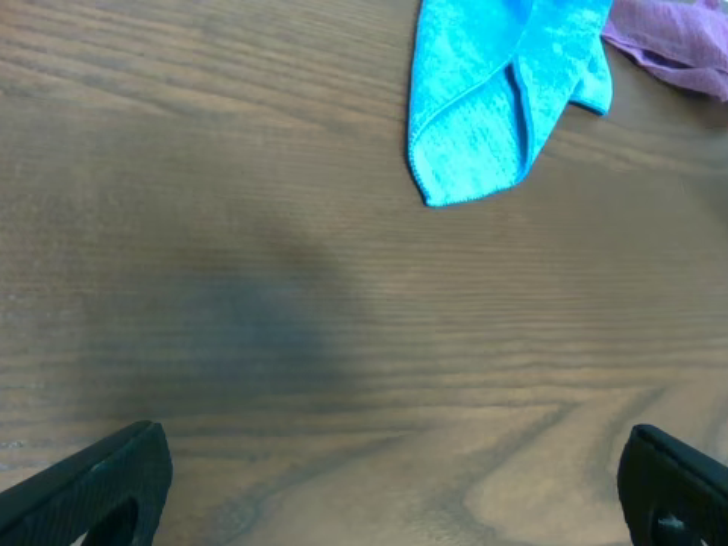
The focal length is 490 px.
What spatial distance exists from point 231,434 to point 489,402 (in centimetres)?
13.2

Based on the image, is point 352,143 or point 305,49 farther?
point 305,49

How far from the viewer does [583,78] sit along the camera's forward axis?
419 mm

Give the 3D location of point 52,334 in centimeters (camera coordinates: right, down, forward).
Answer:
(-12.4, 2.5, 20.1)

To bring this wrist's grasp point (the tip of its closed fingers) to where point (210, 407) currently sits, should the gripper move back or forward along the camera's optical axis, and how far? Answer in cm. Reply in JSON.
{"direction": "forward", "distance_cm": 11.5}

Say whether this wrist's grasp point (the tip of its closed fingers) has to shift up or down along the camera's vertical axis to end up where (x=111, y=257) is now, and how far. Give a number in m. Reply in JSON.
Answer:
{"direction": "up", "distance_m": 0.041}

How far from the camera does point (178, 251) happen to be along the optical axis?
0.23 m

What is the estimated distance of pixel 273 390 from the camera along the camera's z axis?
0.22m

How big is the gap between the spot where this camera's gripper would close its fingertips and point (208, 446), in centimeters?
13.3

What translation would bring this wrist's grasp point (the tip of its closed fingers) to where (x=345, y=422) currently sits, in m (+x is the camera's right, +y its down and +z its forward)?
(-0.013, 0.035, 0.132)

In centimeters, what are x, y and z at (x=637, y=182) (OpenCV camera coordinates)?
(23.1, -7.6, 40.3)

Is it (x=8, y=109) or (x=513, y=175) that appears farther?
(x=513, y=175)

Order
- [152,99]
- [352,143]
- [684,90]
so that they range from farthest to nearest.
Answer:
1. [684,90]
2. [352,143]
3. [152,99]

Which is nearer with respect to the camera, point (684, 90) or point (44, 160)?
point (44, 160)

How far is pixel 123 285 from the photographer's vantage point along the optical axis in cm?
21.9

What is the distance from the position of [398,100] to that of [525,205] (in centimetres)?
11.4

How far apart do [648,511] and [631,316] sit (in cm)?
28.0

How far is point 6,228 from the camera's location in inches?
8.37

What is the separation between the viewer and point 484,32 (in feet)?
1.30

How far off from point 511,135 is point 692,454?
314 millimetres

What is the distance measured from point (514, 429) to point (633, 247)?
192 millimetres

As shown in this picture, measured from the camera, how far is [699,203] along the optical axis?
42.5cm

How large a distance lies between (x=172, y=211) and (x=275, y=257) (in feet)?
0.17

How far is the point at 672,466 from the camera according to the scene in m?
0.07

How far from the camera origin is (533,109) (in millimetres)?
370

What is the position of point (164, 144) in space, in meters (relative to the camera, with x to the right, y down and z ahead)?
(-0.102, -0.066, 0.257)

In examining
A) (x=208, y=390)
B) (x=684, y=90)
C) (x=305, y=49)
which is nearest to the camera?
(x=208, y=390)
